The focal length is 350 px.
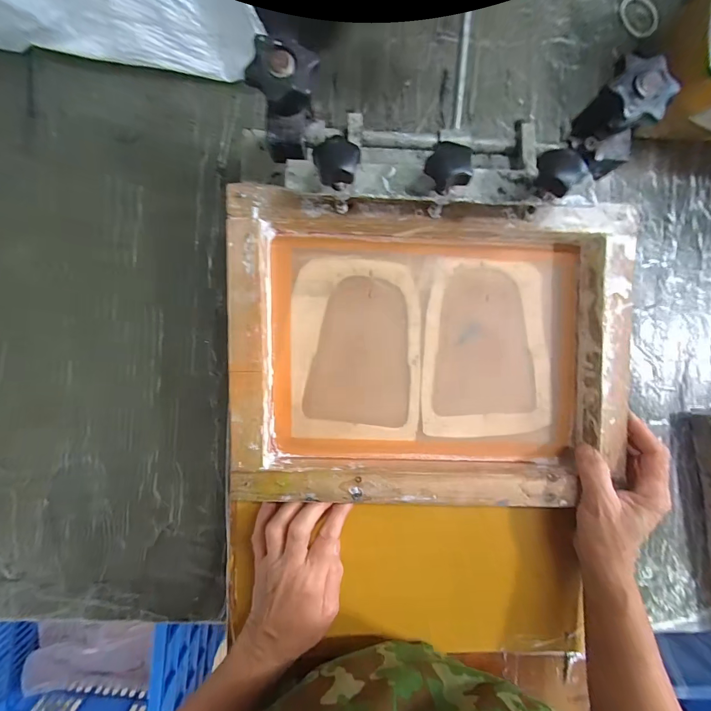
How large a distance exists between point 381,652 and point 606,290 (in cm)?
36.0

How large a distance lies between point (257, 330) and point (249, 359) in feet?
0.09

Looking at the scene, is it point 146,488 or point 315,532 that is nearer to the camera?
point 315,532

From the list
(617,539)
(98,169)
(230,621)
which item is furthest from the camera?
(98,169)

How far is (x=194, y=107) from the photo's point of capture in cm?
38.0

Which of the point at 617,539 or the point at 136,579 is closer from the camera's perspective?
the point at 617,539

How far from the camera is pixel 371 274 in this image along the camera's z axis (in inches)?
13.07

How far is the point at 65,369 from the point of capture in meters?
0.37

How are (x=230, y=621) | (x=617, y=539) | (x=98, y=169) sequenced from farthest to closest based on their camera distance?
(x=98, y=169)
(x=230, y=621)
(x=617, y=539)

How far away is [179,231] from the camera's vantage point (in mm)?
378

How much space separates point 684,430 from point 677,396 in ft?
0.13

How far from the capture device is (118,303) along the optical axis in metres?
0.37

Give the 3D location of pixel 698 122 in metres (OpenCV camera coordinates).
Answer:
(0.333, -0.227, 0.344)

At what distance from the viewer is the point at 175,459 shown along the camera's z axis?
379 mm

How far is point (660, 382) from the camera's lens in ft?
1.31

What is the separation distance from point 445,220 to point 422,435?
197 mm

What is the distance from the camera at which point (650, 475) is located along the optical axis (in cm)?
30.3

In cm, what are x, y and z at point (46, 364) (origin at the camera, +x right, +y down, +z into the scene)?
(-32.3, 1.0, 36.9)

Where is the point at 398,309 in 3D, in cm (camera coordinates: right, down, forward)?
(4.1, -4.4, 33.5)

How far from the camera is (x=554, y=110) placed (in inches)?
15.39

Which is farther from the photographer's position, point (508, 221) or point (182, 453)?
point (182, 453)

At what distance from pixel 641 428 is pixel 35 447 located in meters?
0.59

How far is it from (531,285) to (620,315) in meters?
0.08
